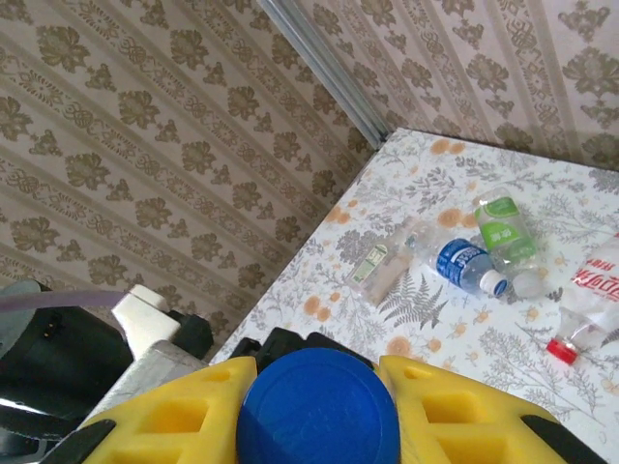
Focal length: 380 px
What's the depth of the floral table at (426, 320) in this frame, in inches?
22.6in.
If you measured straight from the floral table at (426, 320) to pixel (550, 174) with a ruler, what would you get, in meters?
0.293m.
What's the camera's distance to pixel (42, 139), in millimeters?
608mm.
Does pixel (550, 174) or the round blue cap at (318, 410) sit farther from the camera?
Pixel (550, 174).
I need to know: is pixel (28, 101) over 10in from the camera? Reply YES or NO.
YES.
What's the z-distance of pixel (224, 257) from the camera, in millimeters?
847mm.
